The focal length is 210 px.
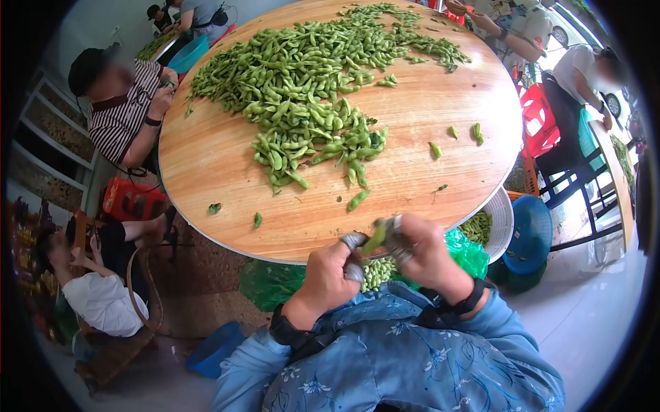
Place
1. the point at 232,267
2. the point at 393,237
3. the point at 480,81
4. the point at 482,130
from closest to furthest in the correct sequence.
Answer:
the point at 393,237
the point at 482,130
the point at 480,81
the point at 232,267

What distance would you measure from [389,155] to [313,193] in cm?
14.8

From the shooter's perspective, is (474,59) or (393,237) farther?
(474,59)

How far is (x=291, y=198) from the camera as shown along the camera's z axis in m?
0.359

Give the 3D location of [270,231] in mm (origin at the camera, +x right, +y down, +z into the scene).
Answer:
(-100, 49, 349)

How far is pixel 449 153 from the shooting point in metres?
0.335

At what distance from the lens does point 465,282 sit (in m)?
0.212

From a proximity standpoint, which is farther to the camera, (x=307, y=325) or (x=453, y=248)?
(x=453, y=248)

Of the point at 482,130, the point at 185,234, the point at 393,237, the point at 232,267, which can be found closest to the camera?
the point at 393,237

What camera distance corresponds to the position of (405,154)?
0.349m

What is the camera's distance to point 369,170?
0.351 m

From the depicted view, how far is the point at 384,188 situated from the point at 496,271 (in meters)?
1.088

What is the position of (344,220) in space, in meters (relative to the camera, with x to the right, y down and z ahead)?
(0.024, 0.028, 0.335)

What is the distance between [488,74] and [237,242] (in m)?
0.748

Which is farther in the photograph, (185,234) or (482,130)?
(185,234)

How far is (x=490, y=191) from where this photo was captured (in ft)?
0.995

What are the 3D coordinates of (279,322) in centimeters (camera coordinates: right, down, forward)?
(-6.7, 16.1, 24.7)

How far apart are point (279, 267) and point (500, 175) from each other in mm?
533

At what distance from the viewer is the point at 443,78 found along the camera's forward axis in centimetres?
39.1

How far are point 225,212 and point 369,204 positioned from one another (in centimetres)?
26.7

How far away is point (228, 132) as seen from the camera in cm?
44.0

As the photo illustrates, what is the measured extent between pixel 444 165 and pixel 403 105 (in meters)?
0.152

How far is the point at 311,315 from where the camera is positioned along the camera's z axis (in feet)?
0.806
